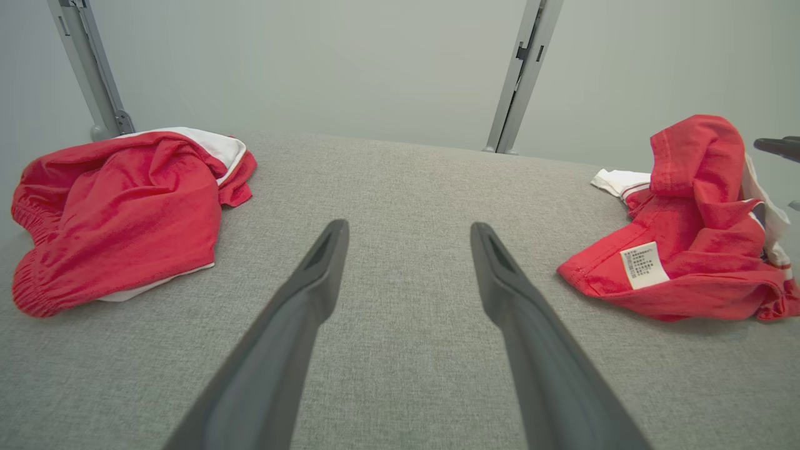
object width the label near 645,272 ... 1.0 in.
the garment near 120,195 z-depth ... 8.4 in.
